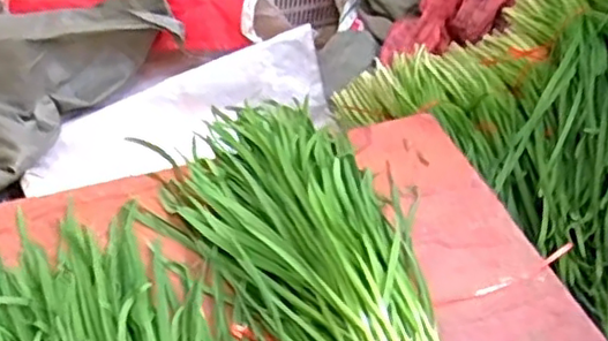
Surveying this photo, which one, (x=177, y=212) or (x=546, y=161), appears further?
(x=546, y=161)

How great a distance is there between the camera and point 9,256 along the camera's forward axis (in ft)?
2.317

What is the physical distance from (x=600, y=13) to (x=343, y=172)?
22.29 inches

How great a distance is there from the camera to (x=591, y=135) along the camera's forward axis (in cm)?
93.7

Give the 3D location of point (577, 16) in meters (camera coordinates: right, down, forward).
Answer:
(0.413, -0.227, 1.106)

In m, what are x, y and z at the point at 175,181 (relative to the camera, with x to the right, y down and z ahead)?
(-0.138, 0.015, 0.779)

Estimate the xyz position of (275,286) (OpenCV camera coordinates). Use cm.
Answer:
(-2.6, 10.8, 64.7)

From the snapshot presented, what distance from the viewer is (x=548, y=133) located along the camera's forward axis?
1.002 m

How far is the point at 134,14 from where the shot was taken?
1.337 m

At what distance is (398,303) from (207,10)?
92.8 centimetres

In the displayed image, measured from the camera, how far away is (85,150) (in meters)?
1.298

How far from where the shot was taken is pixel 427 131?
89.0cm

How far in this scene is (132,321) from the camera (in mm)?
593

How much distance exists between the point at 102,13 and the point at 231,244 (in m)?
0.776

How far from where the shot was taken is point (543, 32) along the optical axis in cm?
115.9

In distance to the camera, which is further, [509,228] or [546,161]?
[546,161]

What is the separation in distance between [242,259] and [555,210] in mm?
471

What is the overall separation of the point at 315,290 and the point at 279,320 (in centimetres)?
4.5

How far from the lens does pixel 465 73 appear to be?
3.869 feet

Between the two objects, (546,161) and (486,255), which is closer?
(486,255)

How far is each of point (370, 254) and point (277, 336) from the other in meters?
0.115
